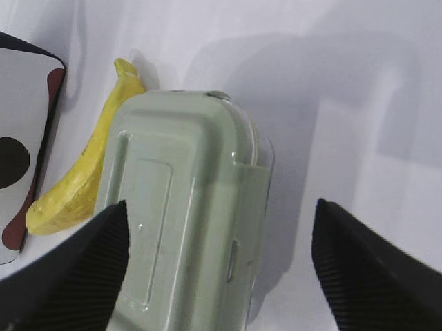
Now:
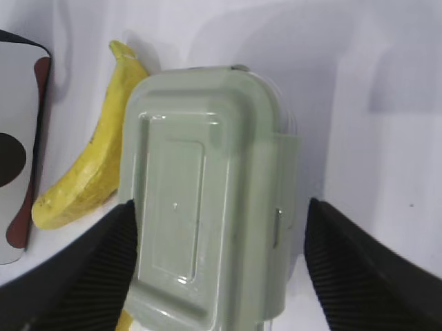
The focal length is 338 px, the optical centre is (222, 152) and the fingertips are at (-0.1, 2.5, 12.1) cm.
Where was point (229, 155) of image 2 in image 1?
[194, 181]
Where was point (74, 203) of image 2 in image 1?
[62, 212]
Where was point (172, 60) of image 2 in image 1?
[170, 81]
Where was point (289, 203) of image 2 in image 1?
[250, 236]
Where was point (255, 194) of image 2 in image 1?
[214, 224]
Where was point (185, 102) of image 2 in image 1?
[161, 123]
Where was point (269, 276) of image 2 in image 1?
[220, 310]
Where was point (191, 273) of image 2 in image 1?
[147, 298]
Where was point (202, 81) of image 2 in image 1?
[178, 104]
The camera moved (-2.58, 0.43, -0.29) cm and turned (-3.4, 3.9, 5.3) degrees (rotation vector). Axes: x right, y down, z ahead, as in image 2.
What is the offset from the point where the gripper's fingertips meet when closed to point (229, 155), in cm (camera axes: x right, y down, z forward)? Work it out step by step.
Same point in image 1: (194, 181)
Lens distortion: small
Without the rotation = (194, 181) rotated by (3.4, -3.9, -5.3) degrees = (173, 165)
Parallax in x = 173 - 229 = -56 px
Pixels from centre = 173 - 222 = -49 px
Depth = (focal length * move right - pixels from centre * move ahead) / parallax = (338 * (-2.58) - (-49) * (-0.29)) / (-56) = (-872.04 - 14.21) / (-56) = -886.25 / (-56) = 15.8 cm
Right of the camera = (x - centre x) * depth / focal length = (229 - 222) * 15.8 / 338 = 0.3 cm
Down from the camera = (y - centre y) * depth / focal length = (155 - 152) * 15.8 / 338 = 0.1 cm
Offset = (right, down, depth) - fingertips = (0.3, 0.1, 15.8) - (-0.1, 2.5, 12.1) = (0.4, -2.4, 3.7) cm
Between the fingers? no
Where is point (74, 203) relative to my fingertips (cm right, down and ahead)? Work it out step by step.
Same point in image 1: (62, 212)
Lens distortion: small
Without the rotation = (62, 212) rotated by (3.4, -3.9, -5.3) degrees = (40, 209)
Parallax in x = 40 - 74 = -34 px
Pixels from centre = 40 - 222 = -182 px
Depth = (focal length * move right - pixels from centre * move ahead) / parallax = (338 * (-2.58) - (-182) * (-0.29)) / (-34) = (-872.04 - 52.78) / (-34) = -924.82 / (-34) = 27.2 cm
Right of the camera ~ -11.8 cm
Down from the camera ~ 4.0 cm
Offset = (right, down, depth) - fingertips = (-11.8, 4.0, 27.2) - (-0.1, 2.5, 12.1) = (-11.7, 1.5, 15.1) cm
Between the fingers? no
